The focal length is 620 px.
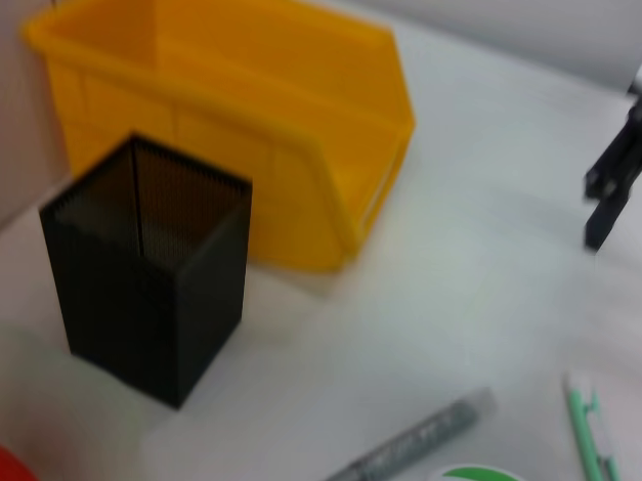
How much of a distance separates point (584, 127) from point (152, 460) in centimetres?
50.1

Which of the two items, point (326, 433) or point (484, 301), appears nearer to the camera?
point (326, 433)

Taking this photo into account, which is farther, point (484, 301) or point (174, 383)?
point (484, 301)

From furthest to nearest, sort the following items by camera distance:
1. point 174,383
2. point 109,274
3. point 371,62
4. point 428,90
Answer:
point 428,90, point 371,62, point 174,383, point 109,274

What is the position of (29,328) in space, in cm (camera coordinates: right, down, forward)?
(-16.9, 5.1, 36.3)

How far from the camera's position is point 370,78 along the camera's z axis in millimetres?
444

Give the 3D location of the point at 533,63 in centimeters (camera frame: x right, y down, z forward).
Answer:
(24.1, -20.1, 71.6)

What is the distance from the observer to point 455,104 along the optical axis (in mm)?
609

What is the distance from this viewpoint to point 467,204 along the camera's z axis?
506 mm

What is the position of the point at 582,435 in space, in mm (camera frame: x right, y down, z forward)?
(150, 112, 363)

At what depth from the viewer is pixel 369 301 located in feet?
1.371

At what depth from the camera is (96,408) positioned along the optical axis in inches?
12.85

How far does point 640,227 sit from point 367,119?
0.813ft

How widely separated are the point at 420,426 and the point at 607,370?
144 mm

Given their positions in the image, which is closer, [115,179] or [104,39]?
[115,179]

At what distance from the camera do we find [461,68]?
0.660 meters

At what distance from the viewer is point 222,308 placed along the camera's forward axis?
0.340 metres

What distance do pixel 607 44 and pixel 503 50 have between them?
109 mm

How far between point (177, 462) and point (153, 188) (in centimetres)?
14.5

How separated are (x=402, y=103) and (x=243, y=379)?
225mm

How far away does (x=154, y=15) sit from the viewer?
466 mm

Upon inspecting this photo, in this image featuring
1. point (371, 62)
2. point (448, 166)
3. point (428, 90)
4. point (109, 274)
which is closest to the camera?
point (109, 274)

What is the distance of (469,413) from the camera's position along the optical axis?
35.9 cm
